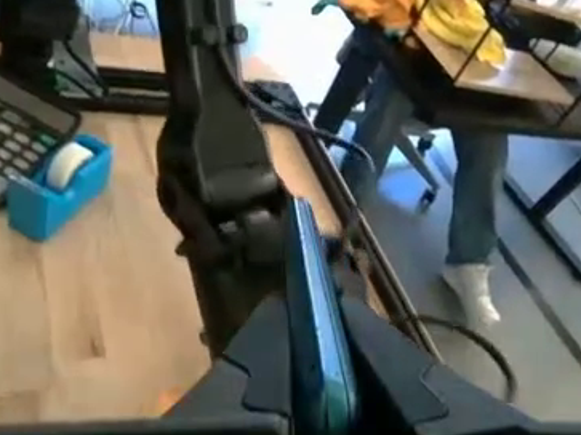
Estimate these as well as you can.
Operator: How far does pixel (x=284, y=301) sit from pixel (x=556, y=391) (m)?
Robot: 2.05
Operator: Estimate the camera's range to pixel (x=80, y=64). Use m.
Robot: 0.66
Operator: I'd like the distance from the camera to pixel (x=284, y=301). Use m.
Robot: 0.10
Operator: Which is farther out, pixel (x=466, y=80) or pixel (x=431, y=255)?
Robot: pixel (x=431, y=255)
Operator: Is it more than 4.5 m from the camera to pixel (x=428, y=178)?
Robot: No
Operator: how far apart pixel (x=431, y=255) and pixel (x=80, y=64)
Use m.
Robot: 1.67
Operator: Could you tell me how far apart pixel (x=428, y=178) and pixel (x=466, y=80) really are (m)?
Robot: 1.22
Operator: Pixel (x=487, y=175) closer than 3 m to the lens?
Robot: Yes
